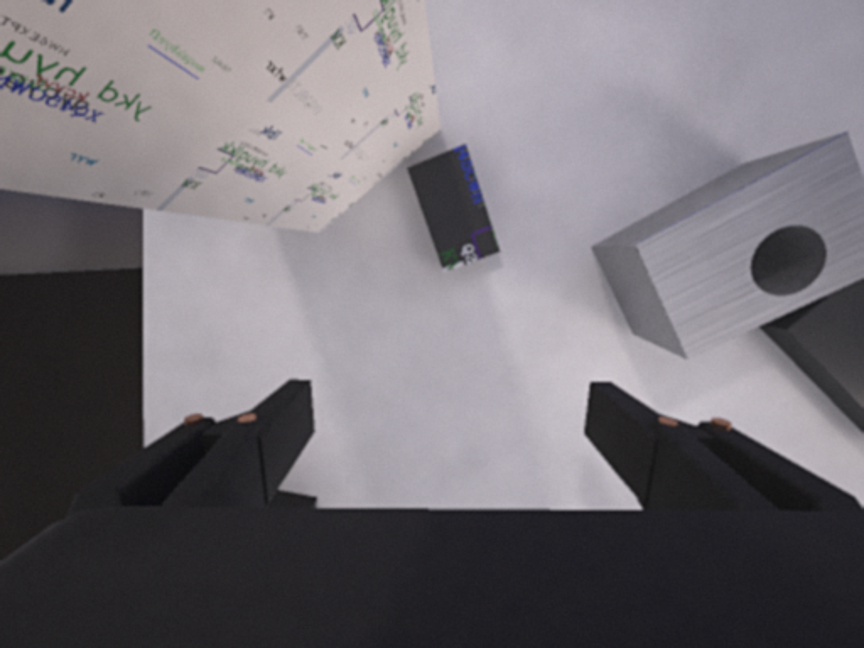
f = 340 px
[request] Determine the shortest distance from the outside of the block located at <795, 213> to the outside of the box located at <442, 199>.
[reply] 5.2cm
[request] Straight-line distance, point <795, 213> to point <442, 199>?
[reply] 15.1cm
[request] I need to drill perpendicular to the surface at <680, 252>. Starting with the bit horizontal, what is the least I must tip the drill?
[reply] 90 degrees
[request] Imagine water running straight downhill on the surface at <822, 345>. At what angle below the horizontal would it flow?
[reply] 0 degrees
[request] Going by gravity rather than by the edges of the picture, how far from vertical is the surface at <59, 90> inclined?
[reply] 0 degrees
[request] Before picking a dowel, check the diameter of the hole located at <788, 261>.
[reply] 2.9cm
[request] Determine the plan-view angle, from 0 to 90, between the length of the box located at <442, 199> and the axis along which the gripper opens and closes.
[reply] 69 degrees
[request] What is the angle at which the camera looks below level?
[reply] 77 degrees
